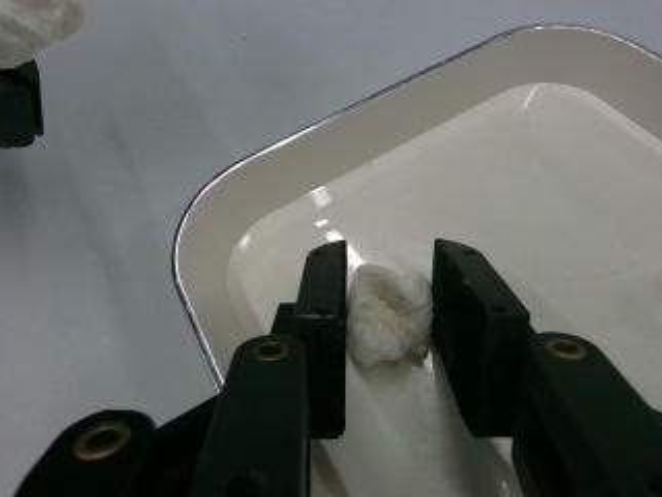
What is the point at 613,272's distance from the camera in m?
0.111

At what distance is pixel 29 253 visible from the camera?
5.72 inches

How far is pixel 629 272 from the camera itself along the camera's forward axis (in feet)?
0.363

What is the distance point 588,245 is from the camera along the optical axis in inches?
4.59

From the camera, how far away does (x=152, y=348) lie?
0.121 m

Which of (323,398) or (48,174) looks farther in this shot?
(48,174)

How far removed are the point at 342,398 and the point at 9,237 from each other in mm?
133

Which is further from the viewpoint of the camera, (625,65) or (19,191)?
(19,191)

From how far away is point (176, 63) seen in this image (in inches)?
7.49

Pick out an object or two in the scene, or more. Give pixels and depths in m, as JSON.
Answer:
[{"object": "tray", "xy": [216, 208], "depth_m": 0.125}]

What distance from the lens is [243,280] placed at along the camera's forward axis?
0.126 m

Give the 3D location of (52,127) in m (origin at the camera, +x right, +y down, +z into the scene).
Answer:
(-0.107, -0.047, 0.178)

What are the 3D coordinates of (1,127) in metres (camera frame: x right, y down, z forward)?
(-0.077, -0.029, 0.109)

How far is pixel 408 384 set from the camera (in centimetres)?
10.4

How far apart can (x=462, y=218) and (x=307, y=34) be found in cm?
11.3

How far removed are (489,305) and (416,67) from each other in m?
0.126

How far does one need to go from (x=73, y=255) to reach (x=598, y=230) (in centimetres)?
15.4

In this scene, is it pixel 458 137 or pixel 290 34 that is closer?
pixel 458 137
